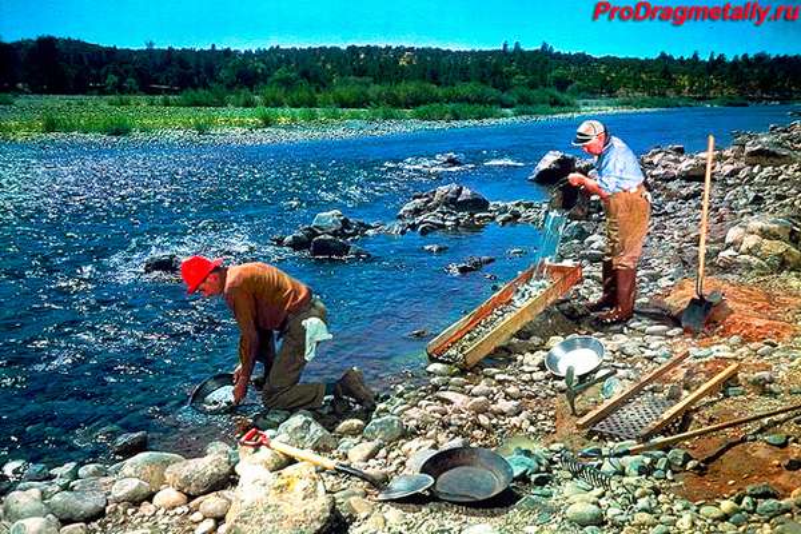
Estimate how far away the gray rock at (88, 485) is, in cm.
490.2
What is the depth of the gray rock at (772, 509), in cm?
382.0
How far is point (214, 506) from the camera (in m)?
4.367
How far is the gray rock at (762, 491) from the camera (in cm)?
397.7
